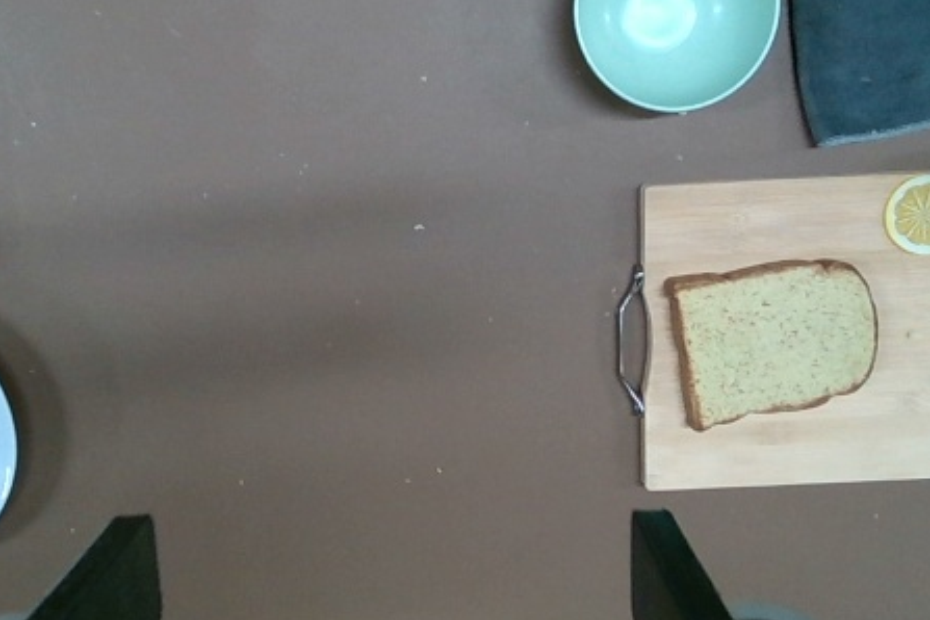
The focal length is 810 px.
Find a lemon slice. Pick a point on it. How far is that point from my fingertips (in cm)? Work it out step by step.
Where the fingertips would meet: at (396, 525), depth ≈ 16.4 cm
Lemon slice: at (928, 207), depth ≈ 57.9 cm
Forward = object depth − fingertip depth = 57.9 − 16.4 = 41.5 cm
Right of the fingertips ≈ 35.8 cm
Down from the fingertips ≈ -7.8 cm
Straight-line distance = √(forward² + right² + down²) = √(41.5² + 35.8² + (-7.8)²) = 55.4 cm
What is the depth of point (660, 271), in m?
0.592
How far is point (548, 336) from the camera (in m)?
0.608
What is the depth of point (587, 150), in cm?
58.5
